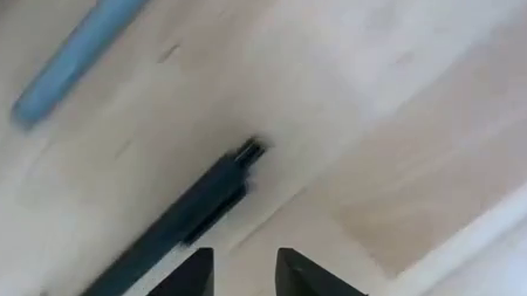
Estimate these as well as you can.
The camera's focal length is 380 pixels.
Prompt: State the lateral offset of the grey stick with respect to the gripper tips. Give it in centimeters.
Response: Left by 4.5 centimeters.

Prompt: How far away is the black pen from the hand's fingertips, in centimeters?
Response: 2.6 centimeters.

